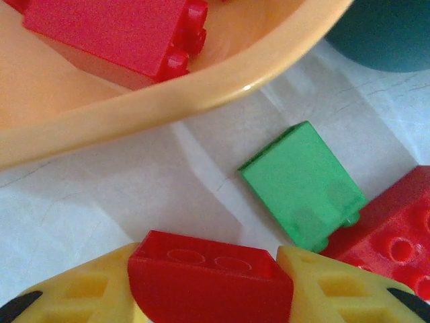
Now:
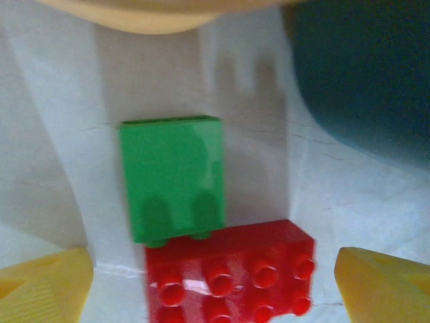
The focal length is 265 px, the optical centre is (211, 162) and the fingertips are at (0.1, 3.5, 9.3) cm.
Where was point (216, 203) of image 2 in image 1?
[348, 187]
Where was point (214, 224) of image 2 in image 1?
[357, 205]
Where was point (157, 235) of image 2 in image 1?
[316, 239]
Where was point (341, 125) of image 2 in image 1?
[406, 57]
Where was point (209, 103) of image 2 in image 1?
[286, 117]
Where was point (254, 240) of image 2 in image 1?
[401, 199]
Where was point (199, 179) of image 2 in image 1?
[322, 176]
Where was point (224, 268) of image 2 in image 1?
[393, 235]
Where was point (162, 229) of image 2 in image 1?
[318, 232]
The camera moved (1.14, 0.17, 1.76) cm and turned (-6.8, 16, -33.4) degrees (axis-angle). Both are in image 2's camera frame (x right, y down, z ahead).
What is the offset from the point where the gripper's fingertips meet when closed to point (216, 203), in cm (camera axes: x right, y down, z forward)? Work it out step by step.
Same point in image 1: (348, 187)
Lens distortion: small
Corrected for the turn = (348, 187) rotated by (6.8, -16, 33.4) degrees = (243, 201)
Parallax in x = 243 − 216 = 27 px
Pixels from centre = 243 − 211 = 32 px
Depth = (focal length × move right − pixels from centre × move ahead) / parallax = (265 × 1.14 − 32 × 1.76) / 27 = (302.1 − 56.32) / 27 = 245.78 / 27 = 9.1 cm
Right of the camera = (x − centre x) × depth / focal length = (216 − 211) × 9.1 / 265 = 0.2 cm
Down from the camera = (y − centre y) × depth / focal length = (203 − 162) × 9.1 / 265 = 1.4 cm
From the fingertips = (right, down, depth) − fingertips = (0.2, 1.4, 9.1) − (0.1, 3.5, 9.3) = (0.1, -2.1, -0.2) cm
Between the fingers? no
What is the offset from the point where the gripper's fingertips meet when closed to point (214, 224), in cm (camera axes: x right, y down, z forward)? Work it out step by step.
Same point in image 1: (357, 205)
Lens distortion: small
Corrected for the turn = (357, 205) rotated by (6.8, -16, 33.4) degrees = (240, 218)
Parallax in x = 240 − 214 = 26 px
Pixels from centre = 240 − 211 = 29 px
Depth = (focal length × move right − pixels from centre × move ahead) / parallax = (265 × 1.14 − 29 × 1.76) / 26 = (302.1 − 51.04) / 26 = 251.06 / 26 = 9.7 cm
Right of the camera = (x − centre x) × depth / focal length = (214 − 211) × 9.7 / 265 = 0.1 cm
Down from the camera = (y − centre y) × depth / focal length = (224 − 162) × 9.7 / 265 = 2.3 cm
From the fingertips = (right, down, depth) − fingertips = (0.1, 2.3, 9.7) − (0.1, 3.5, 9.3) = (0.0, -1.2, 0.4) cm
Between the fingers? maybe
